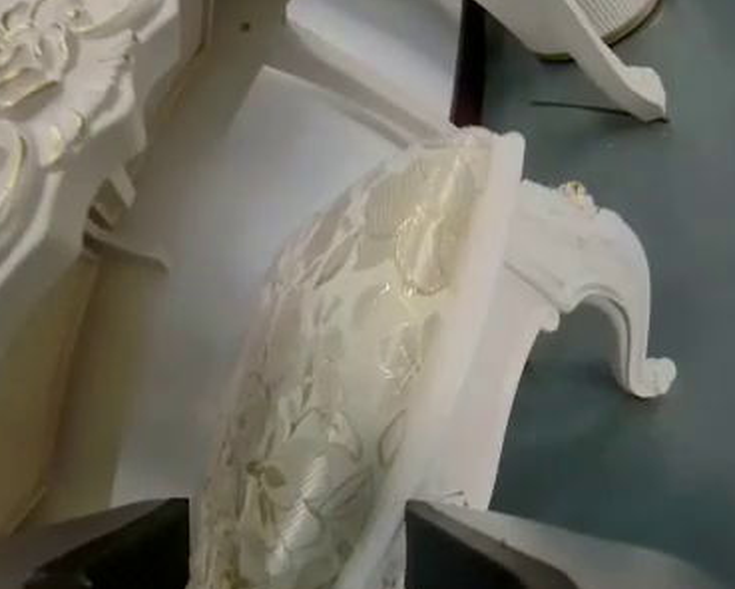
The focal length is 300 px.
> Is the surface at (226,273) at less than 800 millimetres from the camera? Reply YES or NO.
YES
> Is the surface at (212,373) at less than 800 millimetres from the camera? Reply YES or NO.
YES
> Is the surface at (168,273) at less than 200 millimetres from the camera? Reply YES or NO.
NO
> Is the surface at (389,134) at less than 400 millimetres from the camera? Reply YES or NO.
NO
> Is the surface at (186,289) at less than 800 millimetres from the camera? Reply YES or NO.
YES
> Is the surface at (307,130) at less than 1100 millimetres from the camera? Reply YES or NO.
YES
